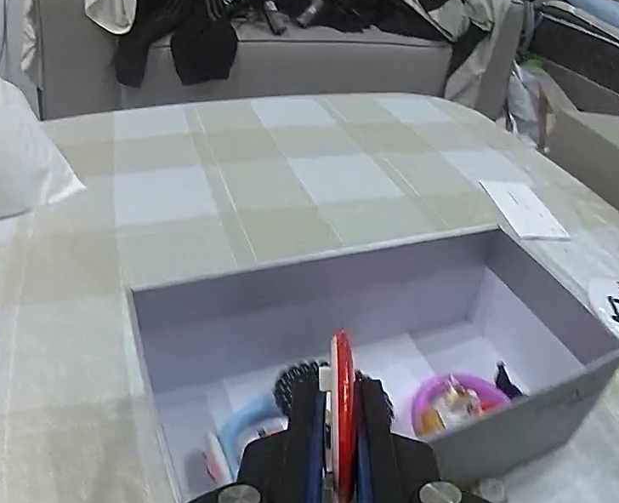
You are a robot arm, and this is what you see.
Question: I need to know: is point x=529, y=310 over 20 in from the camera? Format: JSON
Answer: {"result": false}

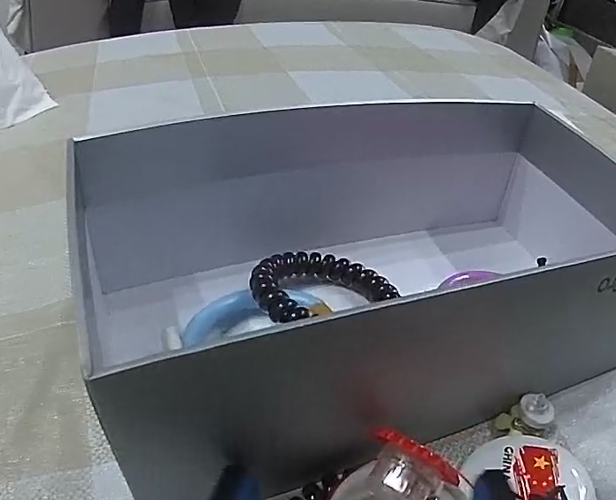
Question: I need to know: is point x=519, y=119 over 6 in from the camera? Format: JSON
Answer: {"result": true}

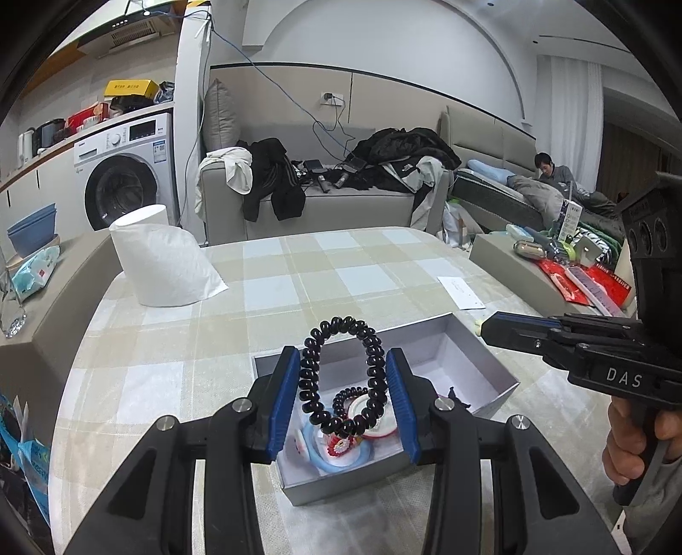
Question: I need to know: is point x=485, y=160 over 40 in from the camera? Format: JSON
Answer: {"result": true}

